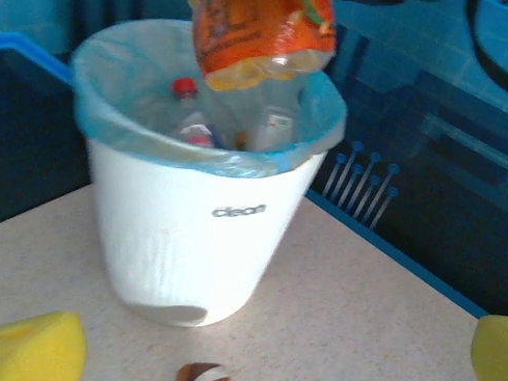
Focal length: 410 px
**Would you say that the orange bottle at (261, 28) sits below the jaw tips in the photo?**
No.

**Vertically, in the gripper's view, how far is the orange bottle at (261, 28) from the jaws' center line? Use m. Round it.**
Up by 0.06 m.

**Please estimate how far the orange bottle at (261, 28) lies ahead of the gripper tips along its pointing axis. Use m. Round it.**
0.10 m.

